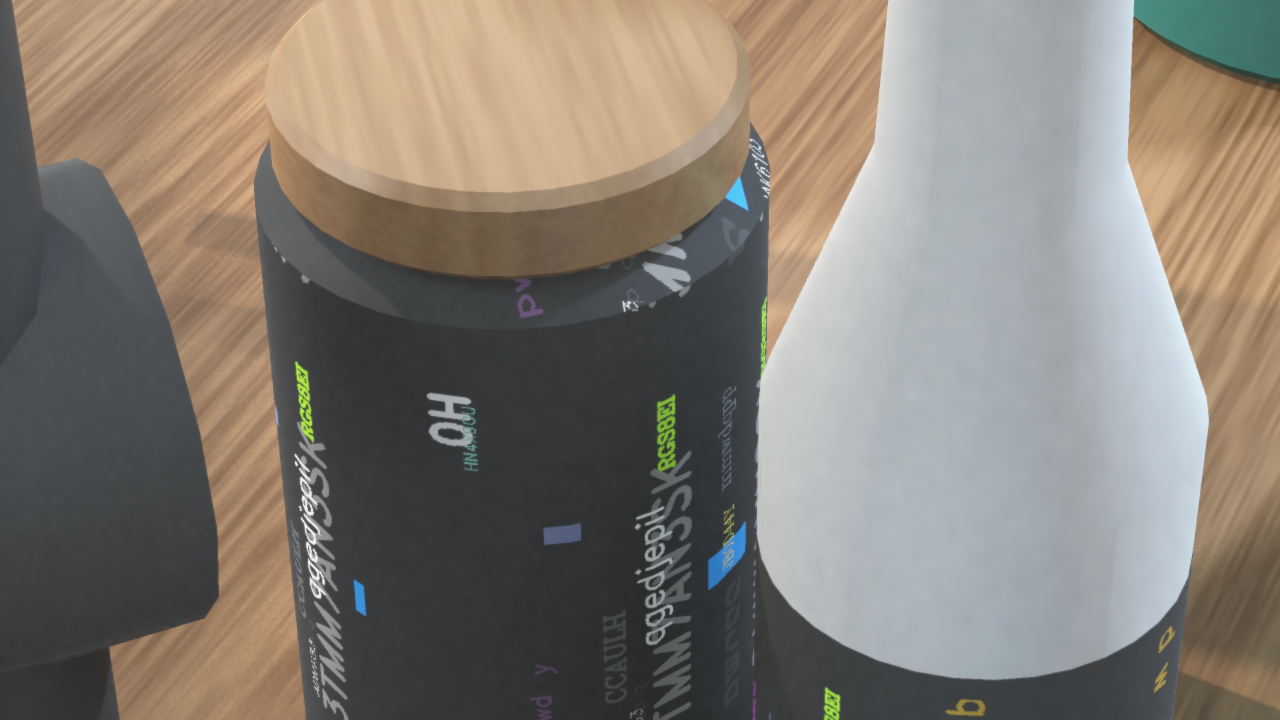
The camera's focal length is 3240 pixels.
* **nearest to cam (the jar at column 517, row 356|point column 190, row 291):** jar at column 517, row 356
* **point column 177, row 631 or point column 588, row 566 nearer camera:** point column 588, row 566
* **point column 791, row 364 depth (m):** 0.425
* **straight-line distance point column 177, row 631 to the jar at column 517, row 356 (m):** 0.166
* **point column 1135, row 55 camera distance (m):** 0.760
